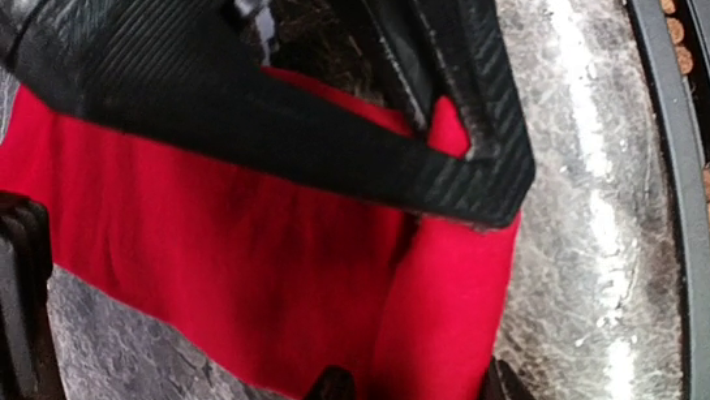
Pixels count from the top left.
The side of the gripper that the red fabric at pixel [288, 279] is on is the left.
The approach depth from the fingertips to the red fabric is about 2cm.
